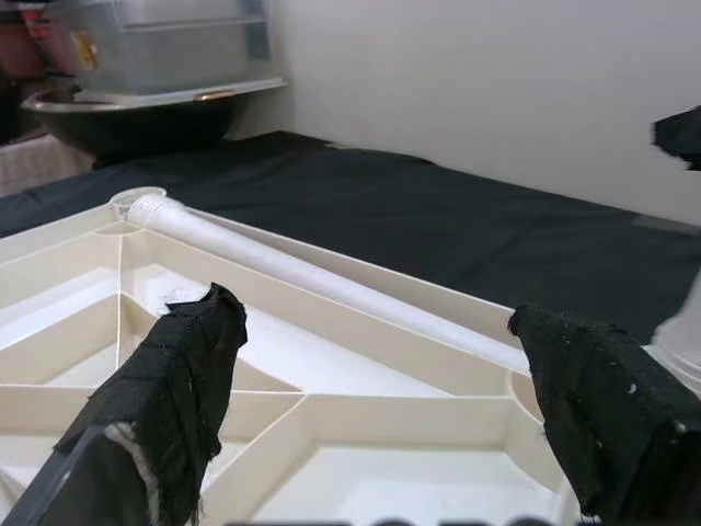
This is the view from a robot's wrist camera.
Measured from the camera, the point at (x=217, y=406) is 8.4 cm away.
Measured from the camera, the point at (x=142, y=373) is 6.7 cm away.
Measured from the camera, the point at (x=265, y=453) is 19.6 cm away.
Measured from the camera, the point at (x=483, y=438) is 20.4 cm away.
